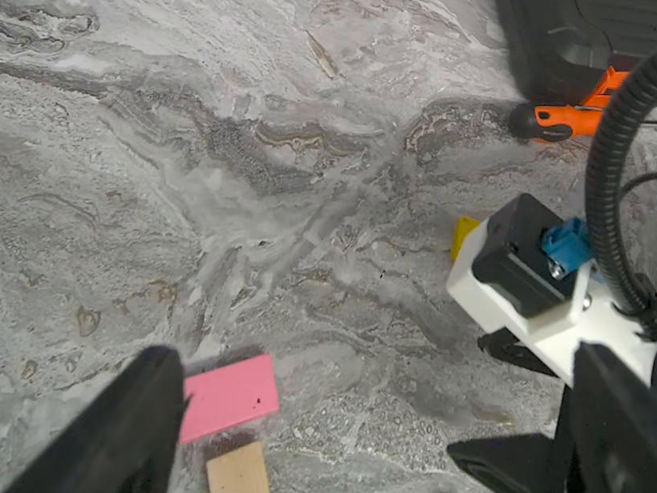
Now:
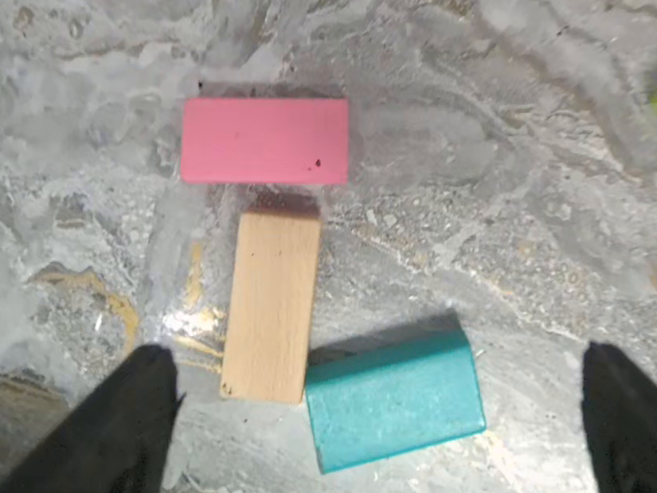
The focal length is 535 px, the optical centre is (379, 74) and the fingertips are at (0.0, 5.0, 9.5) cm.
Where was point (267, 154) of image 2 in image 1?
[223, 406]
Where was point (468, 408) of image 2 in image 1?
out of view
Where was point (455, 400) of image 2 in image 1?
out of view
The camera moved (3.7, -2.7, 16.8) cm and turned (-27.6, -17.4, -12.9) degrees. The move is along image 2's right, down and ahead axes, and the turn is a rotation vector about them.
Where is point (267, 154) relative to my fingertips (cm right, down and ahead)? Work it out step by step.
Same point in image 1: (223, 406)
Lens distortion: small
Corrected for the turn = (223, 406) rotated by (27.6, 17.4, 12.9) degrees = (370, 89)
Parallax in x = 370 - 267 = 103 px
Pixels from centre = 370 - 379 = -9 px
Depth = (focal length × move right - pixels from centre × move ahead) / parallax = (535 × 3.7 - (-9) × 16.8) / 103 = (1979.5 - (-151.2)) / 103 = 2130.7 / 103 = 20.7 cm
Right of the camera ≈ -4.3 cm
Down from the camera ≈ 2.9 cm
Offset = (right, down, depth) - fingertips = (-4.3, 2.9, 20.7) - (0.0, 5.0, 9.5) = (-4.3, -2.1, 11.2) cm
Between the fingers? no
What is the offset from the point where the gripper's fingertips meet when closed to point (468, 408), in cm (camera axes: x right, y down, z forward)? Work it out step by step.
Same point in image 1: out of view, so can't triangulate
Depth ≈ 19.4 cm
Right of the camera ≈ 3.2 cm
Down from the camera ≈ 11.4 cm
Offset = (right, down, depth) - fingertips = (3.2, 11.4, 19.4) - (0.0, 5.0, 9.5) = (3.2, 6.4, 9.9) cm
Between the fingers? no
